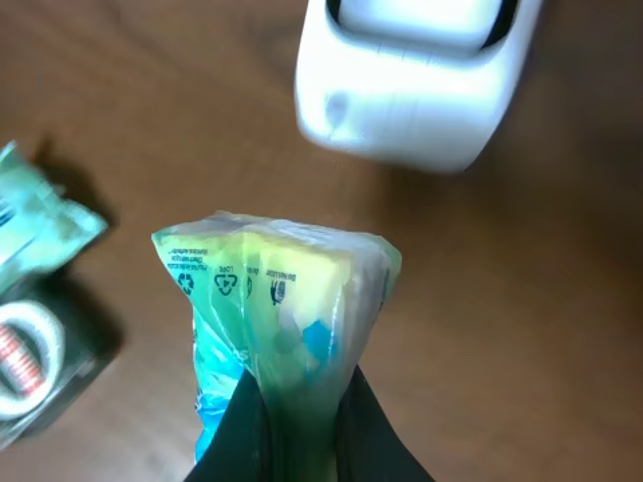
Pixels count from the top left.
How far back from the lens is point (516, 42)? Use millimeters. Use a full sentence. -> Point (516, 42) sits 170 millimeters from the camera.
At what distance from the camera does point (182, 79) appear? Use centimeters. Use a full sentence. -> From the lens, point (182, 79) is about 25.1 centimeters away.
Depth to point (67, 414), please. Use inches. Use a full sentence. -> Point (67, 414) is at a depth of 9.0 inches.
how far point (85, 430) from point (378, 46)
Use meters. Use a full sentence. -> The actual distance between point (85, 430) and point (378, 46) is close to 0.242 meters.
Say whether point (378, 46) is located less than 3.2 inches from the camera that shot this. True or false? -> false
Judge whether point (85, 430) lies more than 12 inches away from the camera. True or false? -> false
